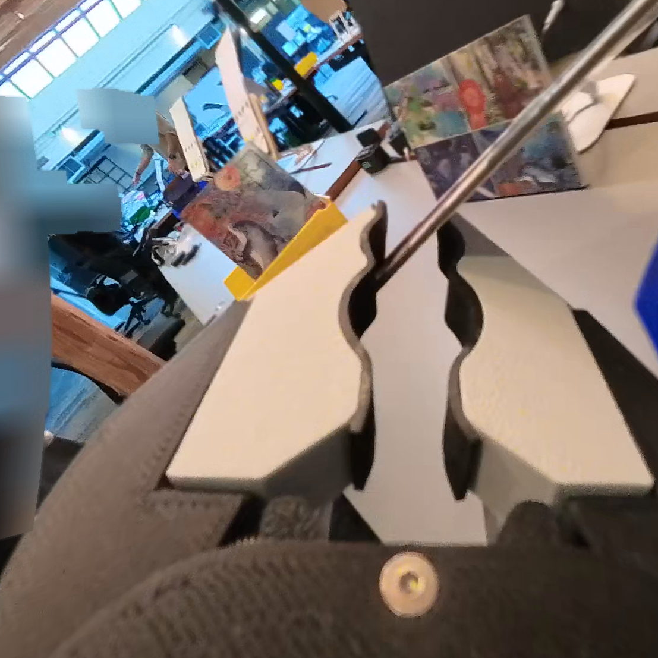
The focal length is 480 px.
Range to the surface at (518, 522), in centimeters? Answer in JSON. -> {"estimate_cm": 6.0}
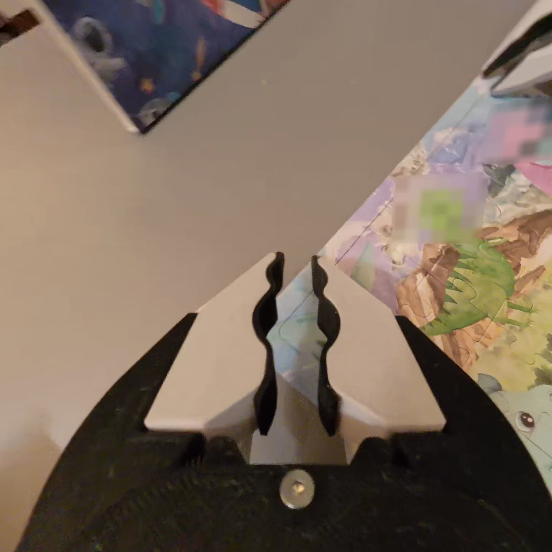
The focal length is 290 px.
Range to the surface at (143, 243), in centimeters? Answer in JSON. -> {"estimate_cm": 19.0}
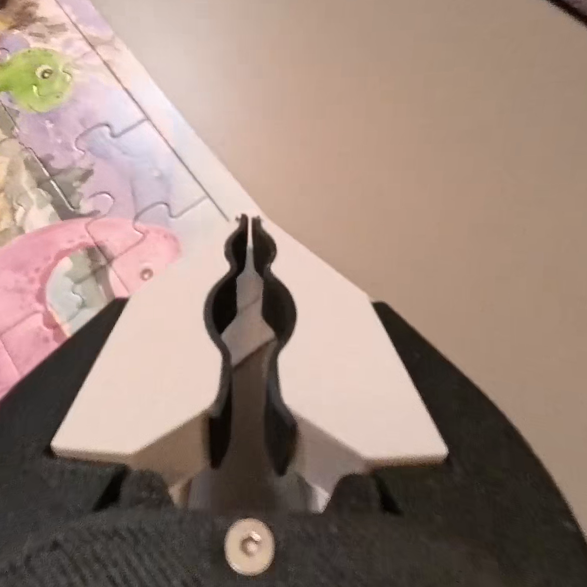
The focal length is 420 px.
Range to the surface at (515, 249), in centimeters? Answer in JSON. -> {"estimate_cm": 17.0}
